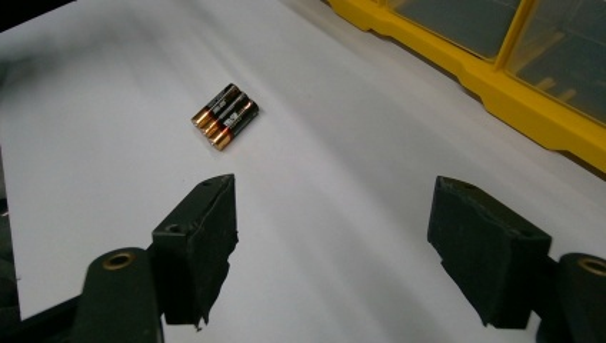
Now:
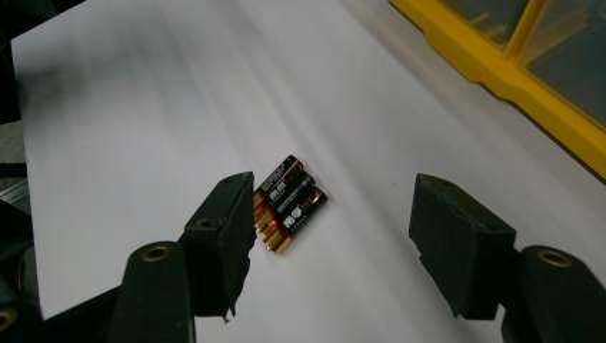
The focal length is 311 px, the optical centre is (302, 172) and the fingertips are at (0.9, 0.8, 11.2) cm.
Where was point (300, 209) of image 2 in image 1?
[237, 113]
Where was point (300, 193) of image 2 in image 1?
[237, 105]
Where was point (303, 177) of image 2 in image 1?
[238, 95]
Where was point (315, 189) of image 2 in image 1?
[247, 100]
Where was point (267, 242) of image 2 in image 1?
[212, 140]
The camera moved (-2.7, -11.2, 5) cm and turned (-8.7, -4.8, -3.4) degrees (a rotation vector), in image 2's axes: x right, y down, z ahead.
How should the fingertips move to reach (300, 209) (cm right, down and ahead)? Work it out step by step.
In image 1: (237, 113)
Lens distortion: small
Corrected for the turn = (237, 113) rotated by (8.7, 4.8, 3.4) degrees = (267, 60)
Disparity in y = 60 - 209 = -149 px
Pixels from centre = 60 - 172 = -112 px
Depth = (focal length * move down - pixels from centre * move ahead) / disparity = (311 * (-11.2) - (-112) * 5) / (-149) = (-3483.2 - (-560)) / (-149) = -2923.2 / (-149) = 19.6 cm
Right of the camera = (x - centre x) * depth / focal length = (300 - 302) * 19.6 / 311 = -0.1 cm
Down from the camera = (y - centre y) * depth / focal length = (209 - 172) * 19.6 / 311 = 2.3 cm
Offset = (right, down, depth) - fingertips = (-0.1, 2.3, 19.6) - (0.9, 0.8, 11.2) = (-1.0, 1.5, 8.4) cm
Would the fingertips close on that exact spot? no
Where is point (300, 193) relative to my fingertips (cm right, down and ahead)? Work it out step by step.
In image 1: (237, 105)
Lens distortion: small
Corrected for the turn = (237, 105) rotated by (8.7, 4.8, 3.4) degrees = (267, 52)
Disparity in y = 52 - 193 = -141 px
Pixels from centre = 52 - 172 = -120 px
Depth = (focal length * move down - pixels from centre * move ahead) / disparity = (311 * (-11.2) - (-120) * 5) / (-141) = (-3483.2 - (-600)) / (-141) = -2883.2 / (-141) = 20.4 cm
Right of the camera = (x - centre x) * depth / focal length = (300 - 302) * 20.4 / 311 = -0.1 cm
Down from the camera = (y - centre y) * depth / focal length = (193 - 172) * 20.4 / 311 = 1.4 cm
Offset = (right, down, depth) - fingertips = (-0.1, 1.4, 20.4) - (0.9, 0.8, 11.2) = (-1.0, 0.6, 9.2) cm
Would the fingertips close on that exact spot? no
